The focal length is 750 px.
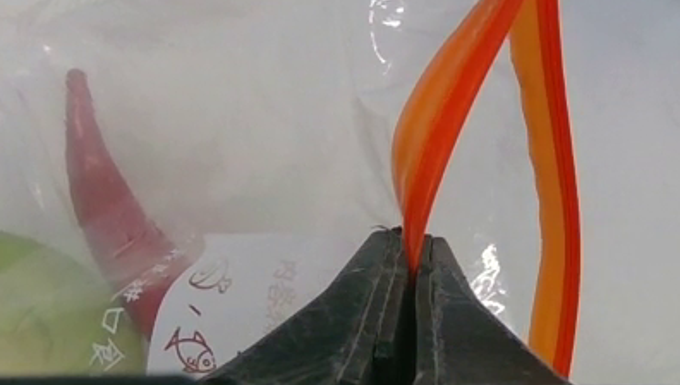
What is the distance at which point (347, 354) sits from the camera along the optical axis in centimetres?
8.8

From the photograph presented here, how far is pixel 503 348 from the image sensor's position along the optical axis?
0.289 feet

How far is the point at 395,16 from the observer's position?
0.433 meters

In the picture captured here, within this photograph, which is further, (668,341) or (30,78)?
(668,341)

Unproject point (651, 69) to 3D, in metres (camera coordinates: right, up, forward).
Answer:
(0.211, 0.083, 0.479)

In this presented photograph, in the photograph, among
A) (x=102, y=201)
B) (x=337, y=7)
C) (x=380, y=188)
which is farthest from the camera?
(x=337, y=7)

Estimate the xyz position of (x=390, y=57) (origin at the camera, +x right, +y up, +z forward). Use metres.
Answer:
(0.030, 0.077, 0.422)

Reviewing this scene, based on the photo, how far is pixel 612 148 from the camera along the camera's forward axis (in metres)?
0.447

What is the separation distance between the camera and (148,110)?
1.246 ft

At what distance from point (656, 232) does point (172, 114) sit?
0.286 metres

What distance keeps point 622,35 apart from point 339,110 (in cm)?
21.5

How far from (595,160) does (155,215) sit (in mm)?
255

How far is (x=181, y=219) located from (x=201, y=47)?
94 millimetres

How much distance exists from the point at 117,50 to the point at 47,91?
3.9cm

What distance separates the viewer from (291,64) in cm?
40.9

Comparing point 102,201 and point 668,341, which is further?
point 668,341

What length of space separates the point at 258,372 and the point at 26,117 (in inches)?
12.45

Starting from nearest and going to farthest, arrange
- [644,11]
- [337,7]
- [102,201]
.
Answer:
[102,201], [337,7], [644,11]

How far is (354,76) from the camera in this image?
41.4 cm

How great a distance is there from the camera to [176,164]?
0.374m

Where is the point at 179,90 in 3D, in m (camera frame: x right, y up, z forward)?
(-0.080, 0.052, 0.388)

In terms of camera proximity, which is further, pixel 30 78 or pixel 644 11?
pixel 644 11

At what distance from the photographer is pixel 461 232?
400 millimetres
